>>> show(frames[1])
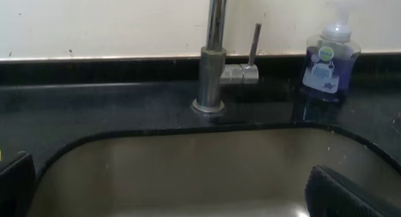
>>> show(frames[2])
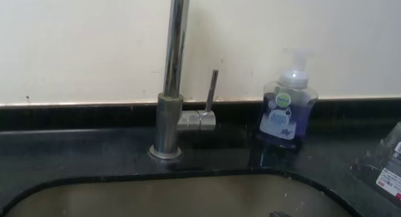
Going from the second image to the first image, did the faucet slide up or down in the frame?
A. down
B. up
B
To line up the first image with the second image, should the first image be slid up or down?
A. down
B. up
A
